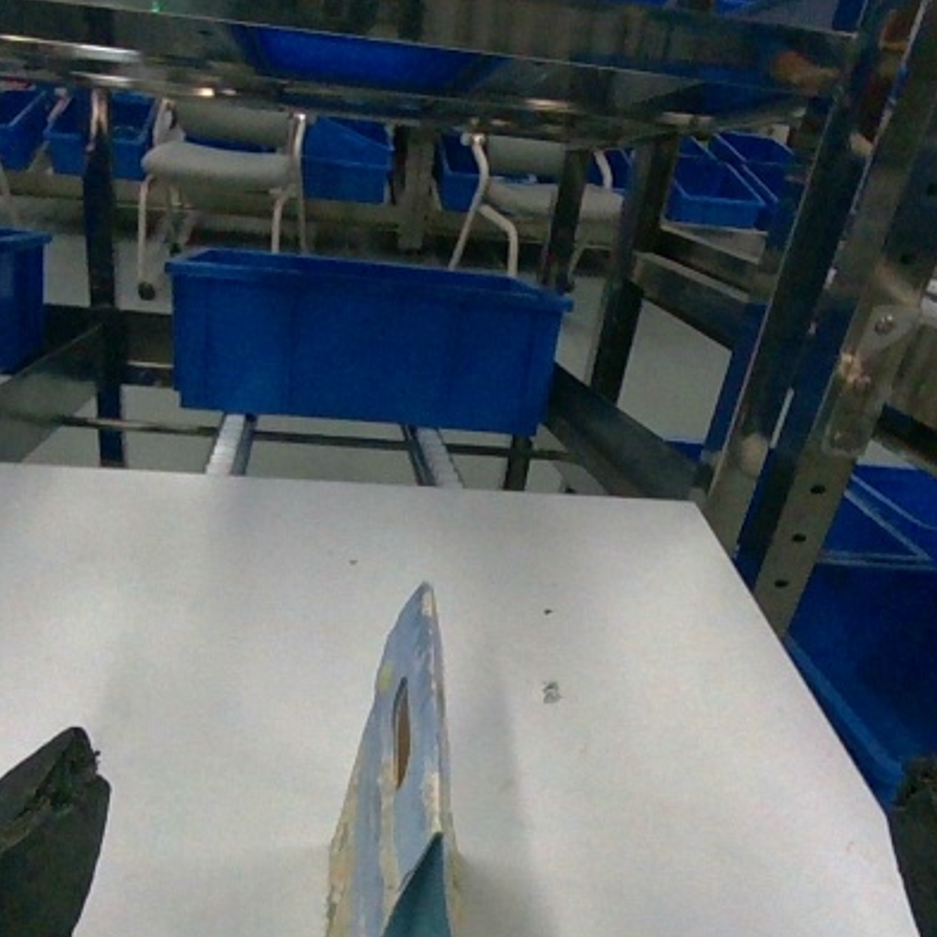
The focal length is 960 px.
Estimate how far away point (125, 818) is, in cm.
44.6
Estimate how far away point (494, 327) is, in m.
1.111
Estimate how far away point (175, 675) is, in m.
0.534
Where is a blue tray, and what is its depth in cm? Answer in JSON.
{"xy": [282, 334], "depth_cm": 110.2}
